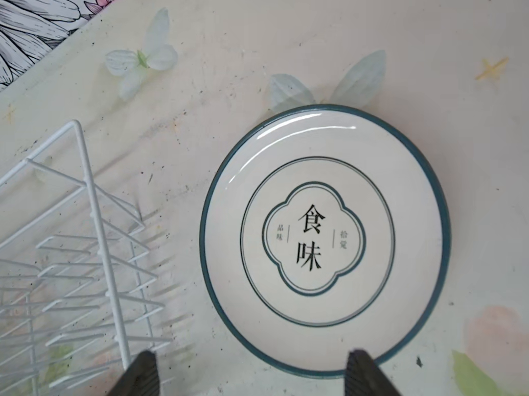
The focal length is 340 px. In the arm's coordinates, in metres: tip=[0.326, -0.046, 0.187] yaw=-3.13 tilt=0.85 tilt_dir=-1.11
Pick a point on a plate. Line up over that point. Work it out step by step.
Plate: pixel (327, 233)
Where the gripper would land: (350, 316)
Gap right in the picture: about -0.012 m
Gap up in the picture: about 0.052 m
Picture right, in the arm's axes = (cos(yaw), sin(yaw)) = (cos(-3.13), sin(-3.13)) = (-1.000, -0.012)
Picture up, in the arm's axes = (-sin(yaw), cos(yaw)) = (0.012, -1.000)
Move = gap right * picture right + gap up * picture up = -0.012 * (-1.000, -0.012) + 0.052 * (0.012, -1.000) = (0.013, -0.052) m
New position = tip + move = (0.326, -0.046) + (0.013, -0.052) = (0.339, -0.098) m
Length of the move = sqrt(0.013^2 + (-0.052)^2) = 0.054 m
Lined up before the move (within 0.02 m)? 0.054 >= 0.02, so no
